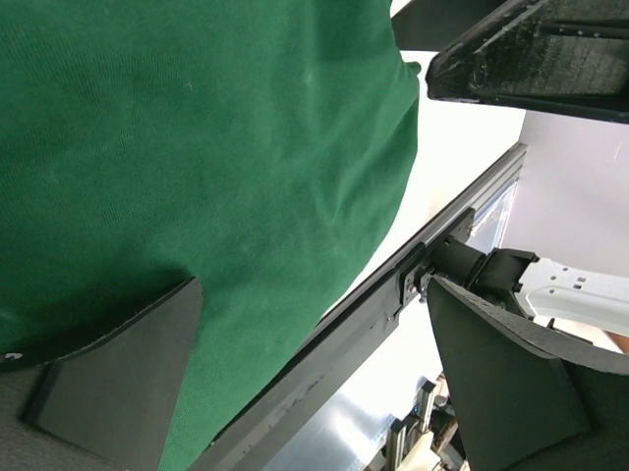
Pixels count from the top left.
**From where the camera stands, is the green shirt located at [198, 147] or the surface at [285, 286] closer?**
The green shirt located at [198, 147]

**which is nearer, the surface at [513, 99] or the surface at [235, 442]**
The surface at [513, 99]

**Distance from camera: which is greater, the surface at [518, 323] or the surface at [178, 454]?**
The surface at [178, 454]

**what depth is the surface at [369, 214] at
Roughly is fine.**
About 231mm

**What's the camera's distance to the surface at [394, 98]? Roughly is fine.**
About 207mm

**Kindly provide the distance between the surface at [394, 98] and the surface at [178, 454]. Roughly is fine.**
About 201mm

